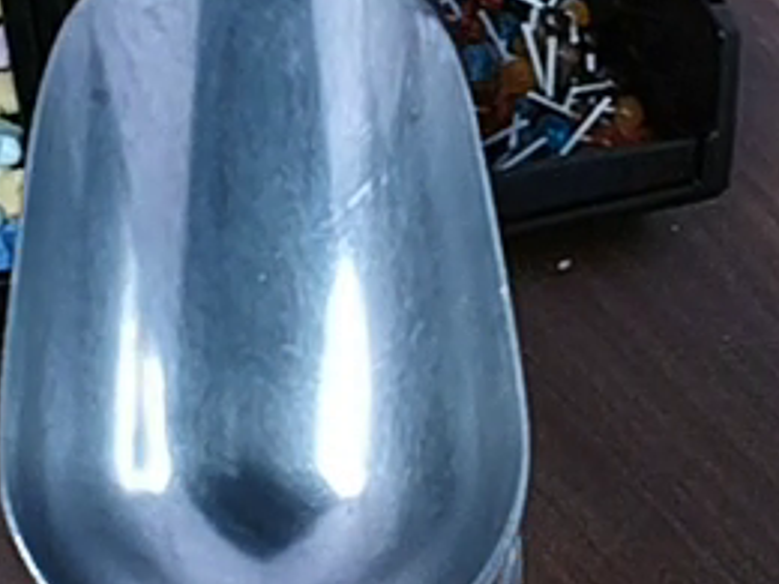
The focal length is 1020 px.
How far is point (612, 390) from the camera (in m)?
0.354
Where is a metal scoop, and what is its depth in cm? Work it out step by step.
Location: (262, 396)
Edges: (4, 383), (519, 383)
Span in pixels = 519 − 4 = 515 px
Actual span ≈ 5.6 cm
Distance from the camera = focal length × actual span ÷ span in pixels = 1020 × 5.6 ÷ 515 = 11.1 cm
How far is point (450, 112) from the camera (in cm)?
12.9
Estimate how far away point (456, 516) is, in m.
0.101
